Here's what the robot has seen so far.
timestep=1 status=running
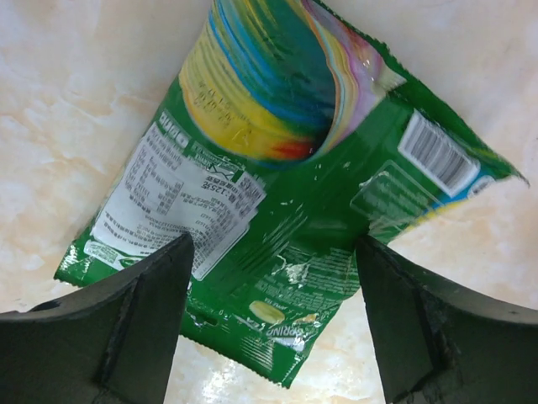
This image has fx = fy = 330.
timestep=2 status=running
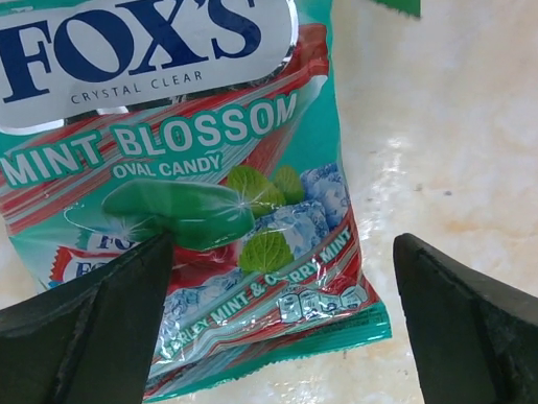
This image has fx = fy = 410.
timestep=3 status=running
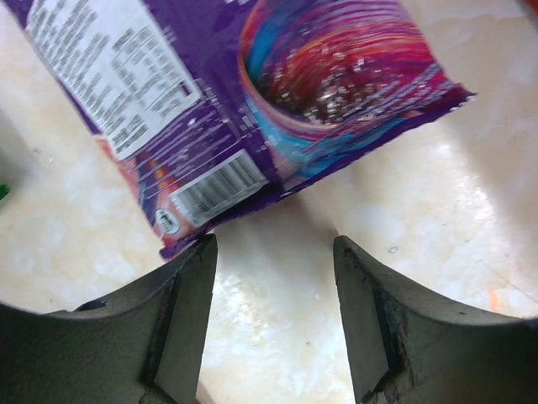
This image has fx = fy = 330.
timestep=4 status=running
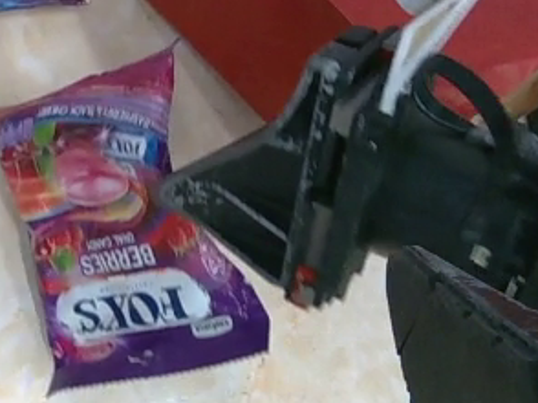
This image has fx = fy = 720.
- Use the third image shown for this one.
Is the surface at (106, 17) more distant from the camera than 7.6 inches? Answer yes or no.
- No.
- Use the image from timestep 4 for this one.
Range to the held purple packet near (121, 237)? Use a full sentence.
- The distance between the lens and the held purple packet near (121, 237) is 15 inches.
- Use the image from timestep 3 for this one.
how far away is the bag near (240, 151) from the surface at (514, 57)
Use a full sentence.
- From the surface at (514, 57) to the bag near (240, 151) it is 4 inches.
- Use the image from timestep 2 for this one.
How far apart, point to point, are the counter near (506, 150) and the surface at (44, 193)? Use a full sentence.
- As the crow flies, the counter near (506, 150) to the surface at (44, 193) is 7 inches.
